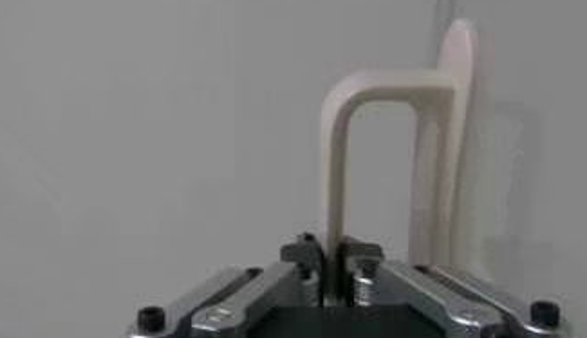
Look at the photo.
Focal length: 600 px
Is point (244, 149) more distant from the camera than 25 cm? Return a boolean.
True
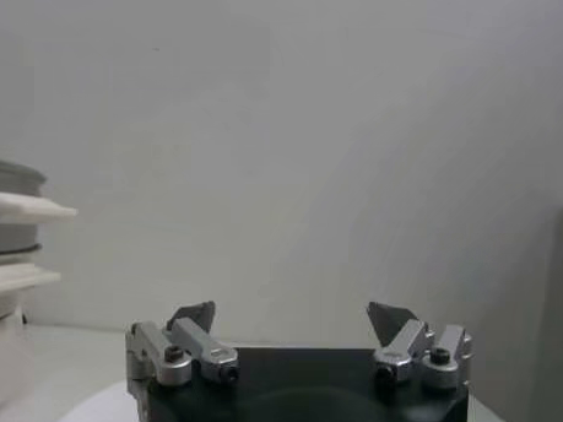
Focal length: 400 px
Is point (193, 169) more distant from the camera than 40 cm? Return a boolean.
True
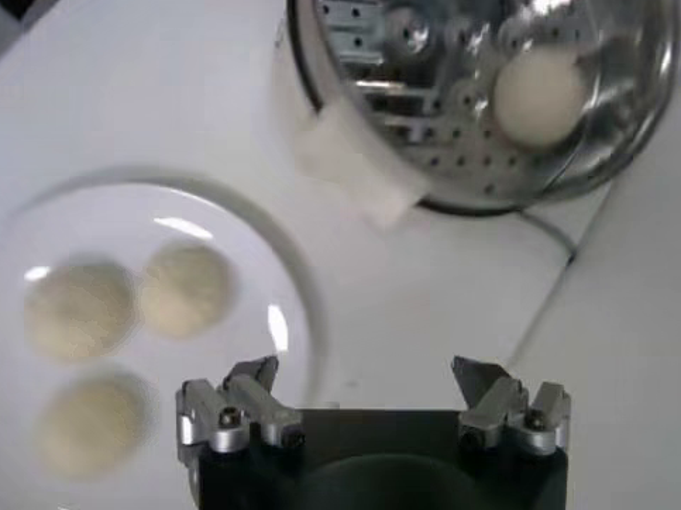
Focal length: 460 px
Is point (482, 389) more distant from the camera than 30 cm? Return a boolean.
False
